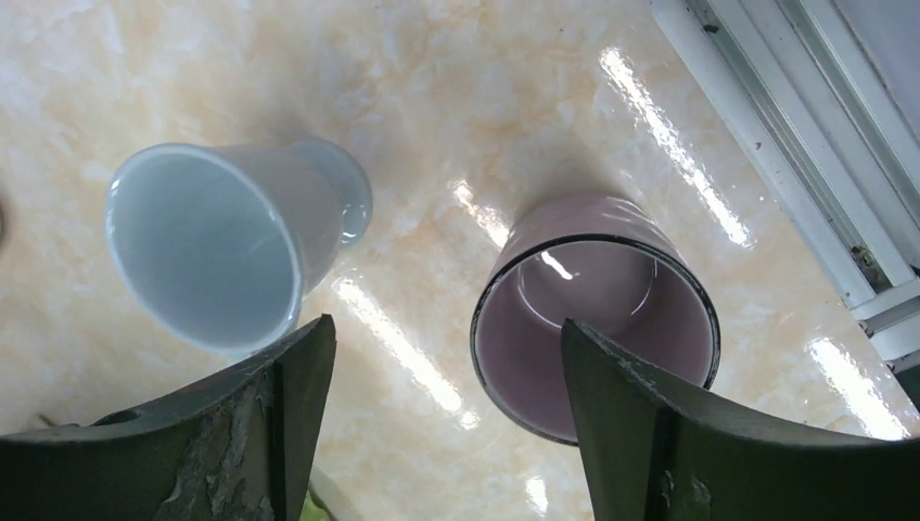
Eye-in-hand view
How far must the end effector move forward until its tips are level with the purple mug near (589, 268)? Use millimetres. Say it as you would aloud.
Answer: Seventy-seven millimetres
Are the gripper and the purple mug near (589, 268) aligned to within 50 millimetres? Return a boolean.
Answer: False
